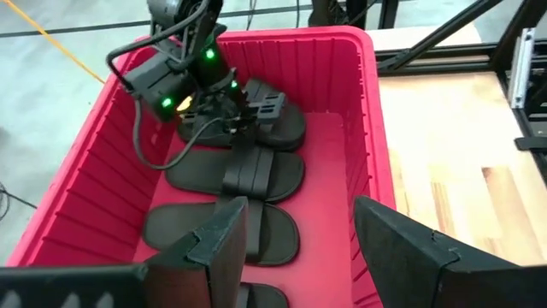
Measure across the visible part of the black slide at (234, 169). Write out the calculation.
Real size ≈ 9.4 cm
Edge pixels: (231, 195), (238, 145)
Size in the image = sqrt((238 - 231)^2 + (195 - 145)^2) = 50 px
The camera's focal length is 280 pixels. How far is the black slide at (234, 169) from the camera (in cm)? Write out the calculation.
Depth = focal length * real size / size in the image = 280 * 9.4 / 50 = 52.6 cm
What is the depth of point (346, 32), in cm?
46.1
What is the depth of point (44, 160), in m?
1.871
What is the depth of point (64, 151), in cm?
188.8
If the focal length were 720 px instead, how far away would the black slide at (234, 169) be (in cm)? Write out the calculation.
Depth = focal length * real size / size in the image = 720 * 9.4 / 50 = 135.4 cm
